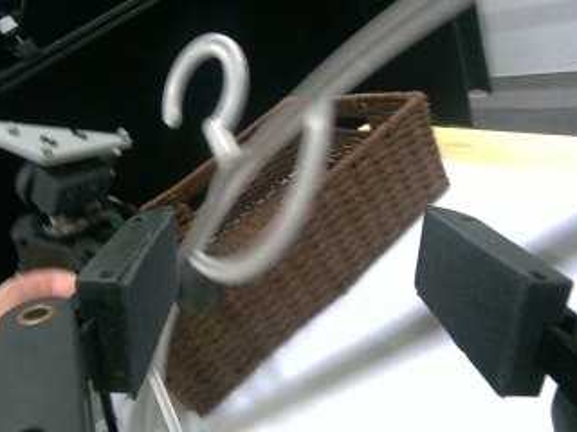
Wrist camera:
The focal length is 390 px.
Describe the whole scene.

A wrist or hand-held camera looks out between two dark gripper pads at a white tabletop. A white hanger, blurred by motion, is in front of a long brown woven basket. The background is mostly black, and part of another device can be seen on the left.

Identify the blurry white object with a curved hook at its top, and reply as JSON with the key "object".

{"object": "clothes hanger"}

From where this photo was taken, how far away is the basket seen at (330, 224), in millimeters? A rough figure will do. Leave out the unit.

385

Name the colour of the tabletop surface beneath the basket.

White

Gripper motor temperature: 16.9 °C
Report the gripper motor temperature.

The gripper motor temperature is 16.9 °C.

